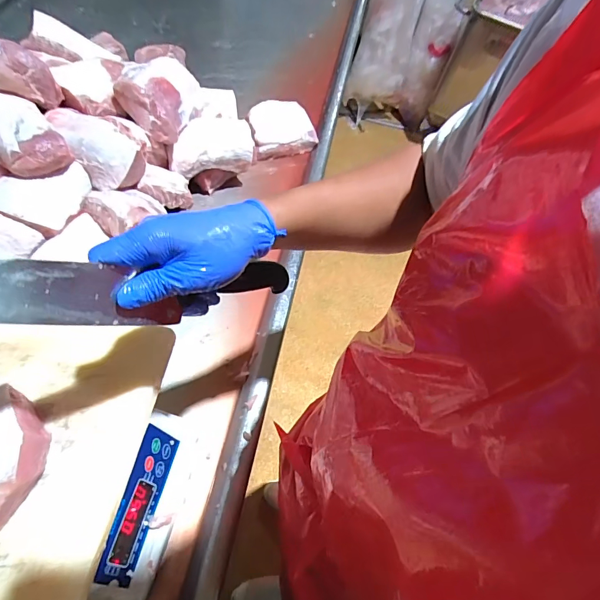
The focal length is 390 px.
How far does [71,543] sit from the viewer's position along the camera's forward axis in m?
0.315

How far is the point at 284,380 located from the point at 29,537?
1.215 m

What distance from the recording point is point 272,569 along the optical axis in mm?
1142

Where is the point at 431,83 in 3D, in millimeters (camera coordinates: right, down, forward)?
(775, -1280, 2545)

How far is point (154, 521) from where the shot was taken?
0.431m

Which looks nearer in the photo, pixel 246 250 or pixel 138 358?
pixel 246 250

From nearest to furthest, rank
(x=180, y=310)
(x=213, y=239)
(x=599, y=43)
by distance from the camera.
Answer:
(x=599, y=43)
(x=213, y=239)
(x=180, y=310)

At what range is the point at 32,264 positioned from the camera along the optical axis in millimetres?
250

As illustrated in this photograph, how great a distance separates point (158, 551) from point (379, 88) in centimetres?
275.6

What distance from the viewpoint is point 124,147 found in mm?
641

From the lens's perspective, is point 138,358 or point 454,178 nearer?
point 454,178

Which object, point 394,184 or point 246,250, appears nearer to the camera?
point 246,250

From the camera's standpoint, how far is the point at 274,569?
45.07 inches

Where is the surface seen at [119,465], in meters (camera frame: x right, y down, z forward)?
(-0.180, 0.166, 0.367)

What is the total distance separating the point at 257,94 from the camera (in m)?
1.089

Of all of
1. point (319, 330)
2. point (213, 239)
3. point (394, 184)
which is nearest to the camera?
point (213, 239)

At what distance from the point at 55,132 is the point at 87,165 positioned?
0.064 metres

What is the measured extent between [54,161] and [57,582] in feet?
1.875

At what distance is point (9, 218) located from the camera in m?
0.567

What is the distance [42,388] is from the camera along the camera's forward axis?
0.390 metres

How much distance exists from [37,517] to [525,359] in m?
0.401

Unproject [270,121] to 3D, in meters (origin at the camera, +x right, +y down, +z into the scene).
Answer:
(-0.072, -0.404, 0.937)

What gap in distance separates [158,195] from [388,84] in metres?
2.310
